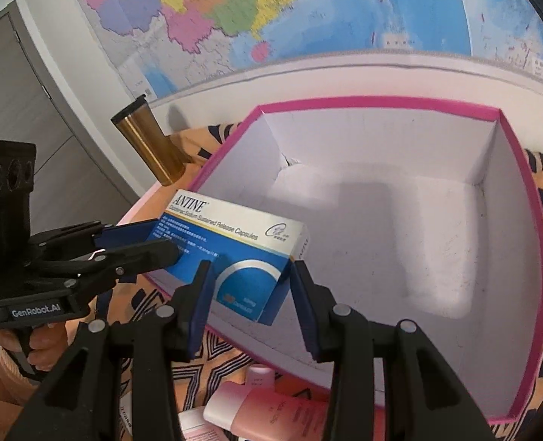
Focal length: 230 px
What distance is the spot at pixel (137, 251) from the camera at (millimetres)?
120 mm

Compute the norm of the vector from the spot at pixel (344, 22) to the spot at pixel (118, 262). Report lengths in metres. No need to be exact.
0.31 m

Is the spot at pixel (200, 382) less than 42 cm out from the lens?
yes

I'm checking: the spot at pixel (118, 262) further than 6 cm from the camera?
yes

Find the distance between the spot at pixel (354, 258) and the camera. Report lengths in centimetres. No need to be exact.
22 cm

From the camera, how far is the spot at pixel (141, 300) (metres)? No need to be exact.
0.28 m

